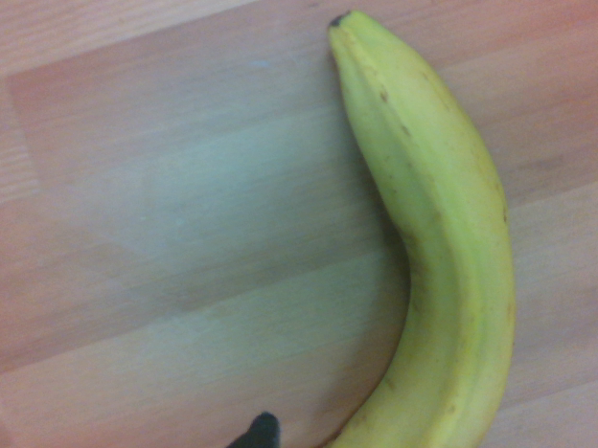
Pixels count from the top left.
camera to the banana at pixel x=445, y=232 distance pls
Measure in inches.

6.0

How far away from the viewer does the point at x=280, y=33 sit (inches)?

6.7

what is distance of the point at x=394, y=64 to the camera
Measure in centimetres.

15.1

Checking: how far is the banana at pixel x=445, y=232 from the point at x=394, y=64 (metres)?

0.046

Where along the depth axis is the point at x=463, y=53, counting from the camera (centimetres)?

17.3

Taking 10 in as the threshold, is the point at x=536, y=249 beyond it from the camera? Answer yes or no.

No

